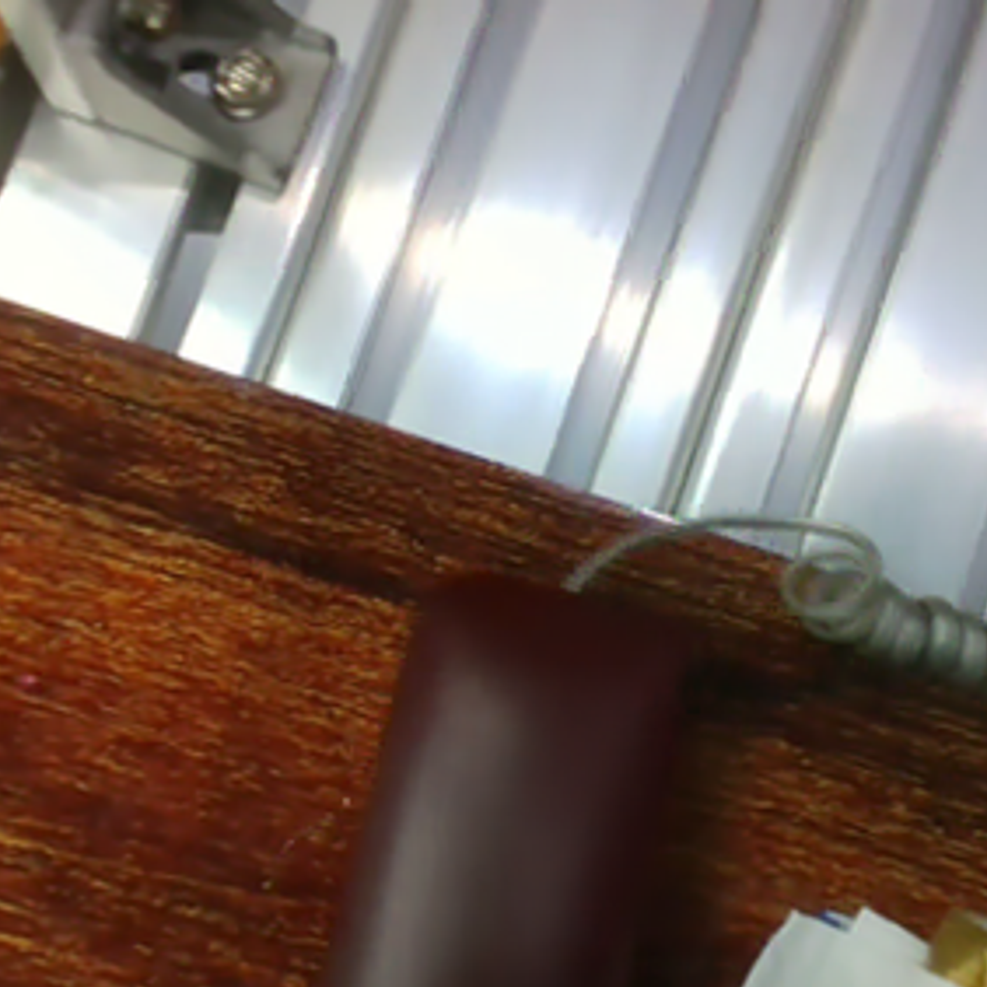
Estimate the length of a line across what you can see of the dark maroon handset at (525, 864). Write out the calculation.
Real size ≈ 4.6 cm
Edges: (366, 830), (640, 889)
Size in pixels = sqrt((640 - 366)^2 + (889 - 830)^2) = 280 px
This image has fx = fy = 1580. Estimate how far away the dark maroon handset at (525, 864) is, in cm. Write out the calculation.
Distance = focal length * real size / size in pixels = 1580 * 4.6 / 280 = 26.0 cm
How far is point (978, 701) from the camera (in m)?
0.283
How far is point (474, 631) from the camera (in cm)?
26.3
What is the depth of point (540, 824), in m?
0.254
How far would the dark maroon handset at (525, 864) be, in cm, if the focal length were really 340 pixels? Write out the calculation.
Distance = focal length * real size / size in pixels = 340 * 4.6 / 280 = 5.6 cm
